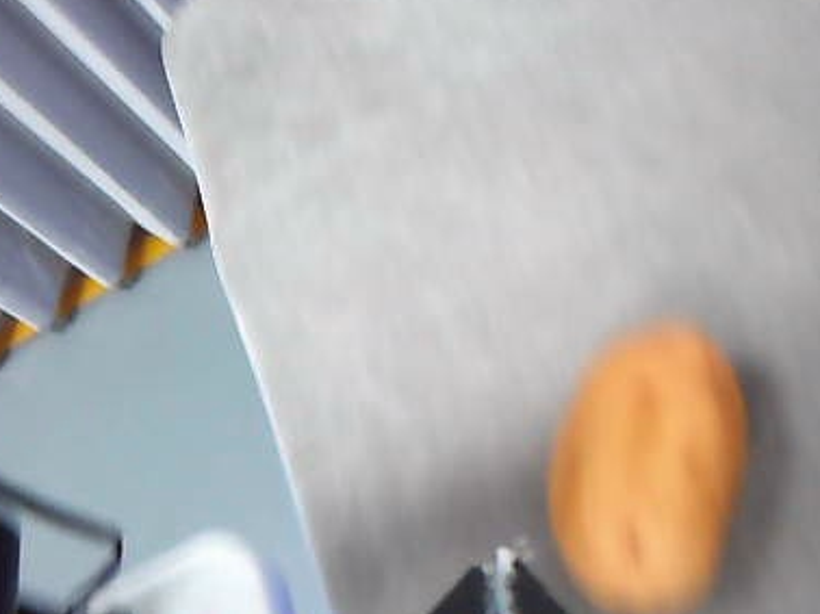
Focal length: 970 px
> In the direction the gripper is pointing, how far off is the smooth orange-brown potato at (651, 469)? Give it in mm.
159
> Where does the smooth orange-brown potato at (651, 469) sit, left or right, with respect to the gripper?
right
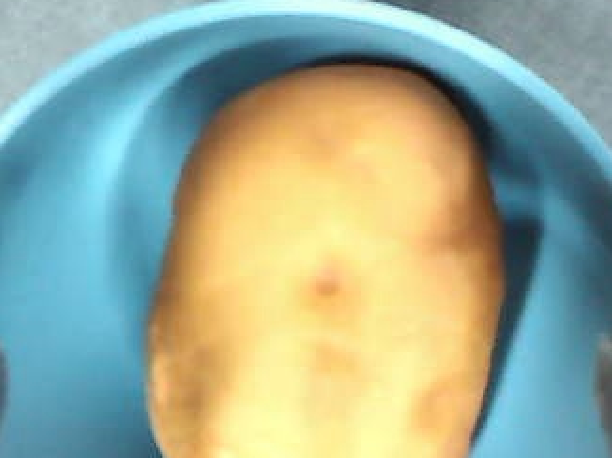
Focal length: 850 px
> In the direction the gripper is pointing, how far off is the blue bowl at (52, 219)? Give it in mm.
27
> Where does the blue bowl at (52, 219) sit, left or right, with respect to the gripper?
left
